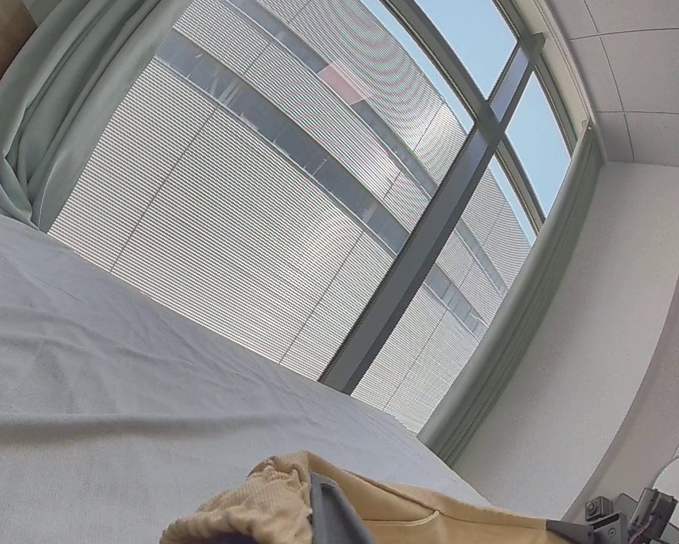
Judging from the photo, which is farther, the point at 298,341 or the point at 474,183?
the point at 474,183

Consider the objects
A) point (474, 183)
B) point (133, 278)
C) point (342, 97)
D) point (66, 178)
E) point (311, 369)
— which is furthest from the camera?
point (474, 183)

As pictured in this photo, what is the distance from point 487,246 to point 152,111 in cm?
174.2

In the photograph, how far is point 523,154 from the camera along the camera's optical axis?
6.440 feet

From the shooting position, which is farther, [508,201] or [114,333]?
[508,201]

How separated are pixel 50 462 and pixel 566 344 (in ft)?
8.02

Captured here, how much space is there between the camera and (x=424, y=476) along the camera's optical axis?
2.790ft

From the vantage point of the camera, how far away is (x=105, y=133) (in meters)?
0.79

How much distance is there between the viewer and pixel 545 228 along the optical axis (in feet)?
6.44

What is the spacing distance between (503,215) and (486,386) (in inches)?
40.27

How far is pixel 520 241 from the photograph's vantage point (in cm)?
202.1

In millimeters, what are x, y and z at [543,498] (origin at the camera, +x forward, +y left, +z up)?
(1438, -1232, -1241)

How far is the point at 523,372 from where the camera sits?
195.5 cm

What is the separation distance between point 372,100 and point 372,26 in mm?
351

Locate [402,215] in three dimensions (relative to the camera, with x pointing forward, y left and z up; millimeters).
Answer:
(1521, -297, 265)

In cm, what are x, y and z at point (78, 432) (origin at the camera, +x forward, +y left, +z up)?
(22.7, 25.3, -15.3)

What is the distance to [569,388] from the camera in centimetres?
171.4

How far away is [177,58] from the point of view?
86.3 cm

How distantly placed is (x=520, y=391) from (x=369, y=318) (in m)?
1.24

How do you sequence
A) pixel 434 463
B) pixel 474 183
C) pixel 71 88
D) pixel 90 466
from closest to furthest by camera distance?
pixel 90 466 < pixel 71 88 < pixel 434 463 < pixel 474 183

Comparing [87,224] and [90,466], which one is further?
[87,224]

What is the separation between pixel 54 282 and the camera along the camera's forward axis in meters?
0.48

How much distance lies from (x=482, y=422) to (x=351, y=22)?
2307 mm
